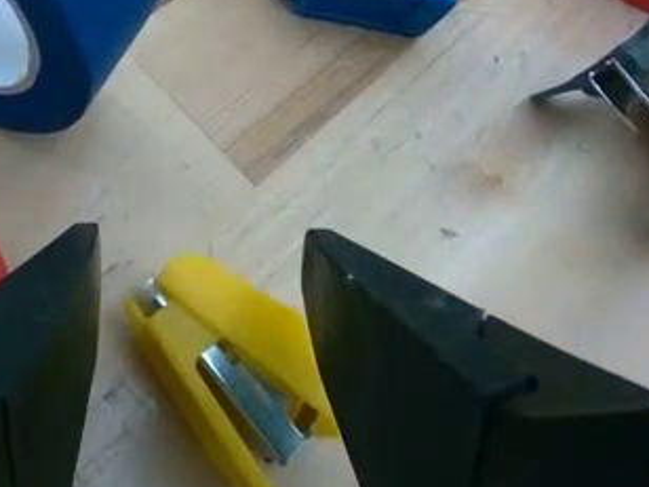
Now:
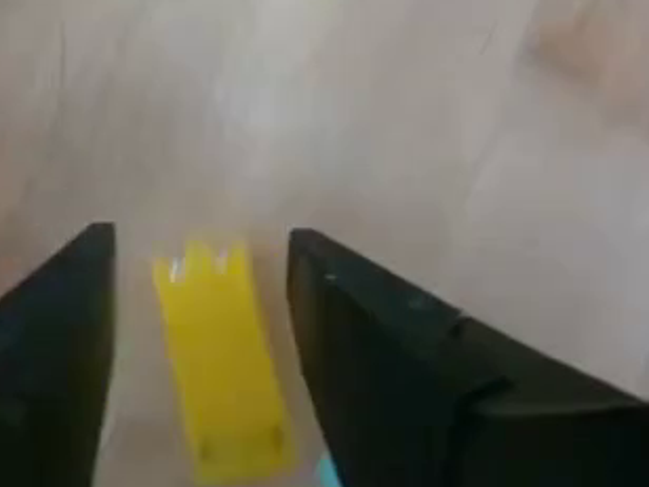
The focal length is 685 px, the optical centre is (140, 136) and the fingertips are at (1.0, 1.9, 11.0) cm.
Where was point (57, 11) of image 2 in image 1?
[212, 224]
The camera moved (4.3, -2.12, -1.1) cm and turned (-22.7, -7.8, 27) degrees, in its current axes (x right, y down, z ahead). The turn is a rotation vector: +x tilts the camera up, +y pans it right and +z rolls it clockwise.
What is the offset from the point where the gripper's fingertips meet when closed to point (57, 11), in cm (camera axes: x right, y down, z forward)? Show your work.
Match in image 1: (212, 224)
Lens distortion: small
Without the rotation = (212, 224) rotated by (22.7, 7.8, -27) degrees = (279, -113)
Parallax in x = 279 - 57 = 222 px
Pixels from centre = 279 - 140 = 139 px
Depth = (focal length * move right - pixels from centre * move ahead) / parallax = (685 * 4.3 - 139 * (-1.1)) / 222 = (2945.5 - (-152.9)) / 222 = 3098.4 / 222 = 14.0 cm
Right of the camera = (x - centre x) * depth / focal length = (57 - 140) * 14.0 / 685 = -1.7 cm
Down from the camera = (y - centre y) * depth / focal length = (11 - 136) * 14.0 / 685 = -2.6 cm
From the fingertips = (right, down, depth) - fingertips = (-1.7, -2.6, 14.0) - (1.0, 1.9, 11.0) = (-2.7, -4.5, 3.0) cm
Between the fingers? no
